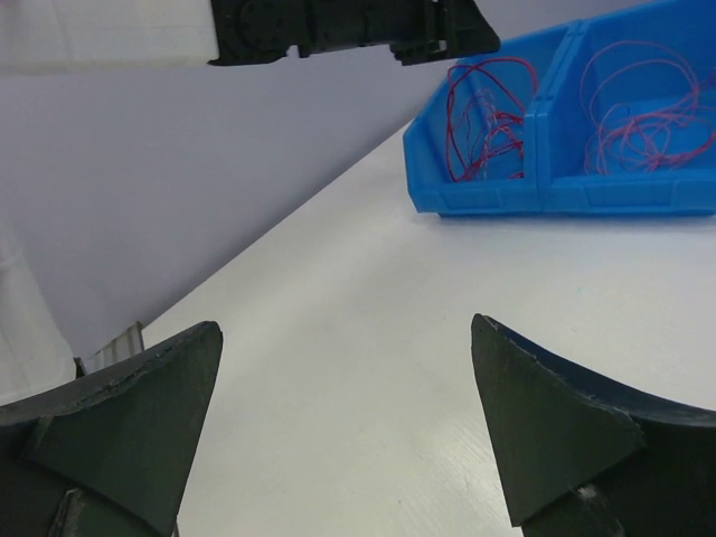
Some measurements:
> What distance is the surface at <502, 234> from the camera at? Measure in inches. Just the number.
19.0
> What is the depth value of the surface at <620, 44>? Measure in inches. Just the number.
19.6
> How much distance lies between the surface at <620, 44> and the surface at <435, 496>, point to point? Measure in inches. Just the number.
20.4
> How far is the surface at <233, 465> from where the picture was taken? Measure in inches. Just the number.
16.7
